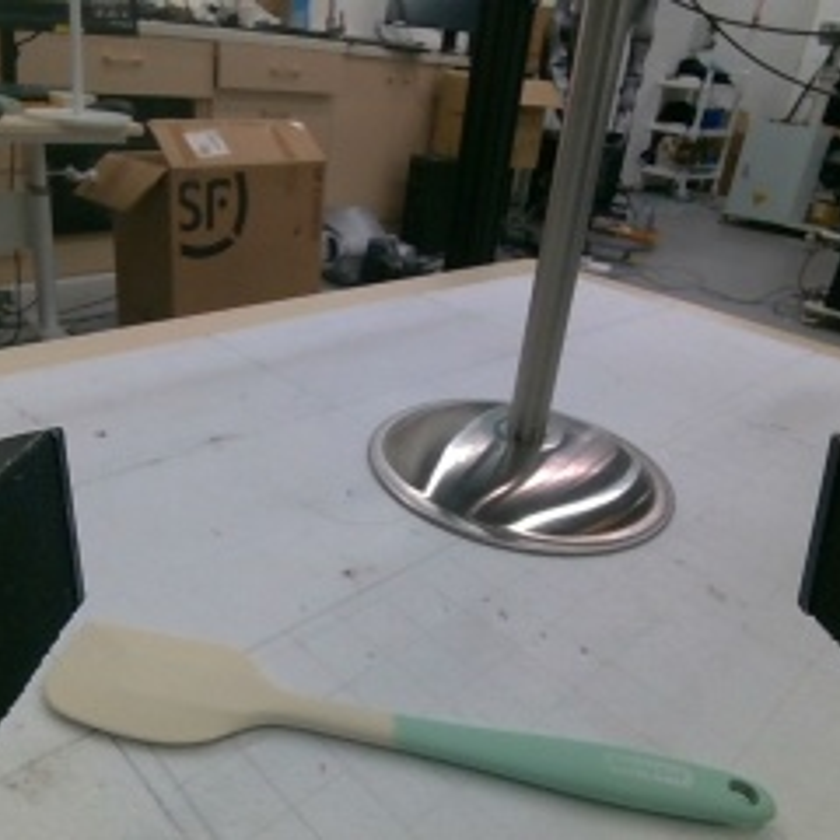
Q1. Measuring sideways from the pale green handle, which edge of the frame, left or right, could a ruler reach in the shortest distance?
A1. Right.

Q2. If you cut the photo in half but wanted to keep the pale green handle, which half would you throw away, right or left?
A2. Left.

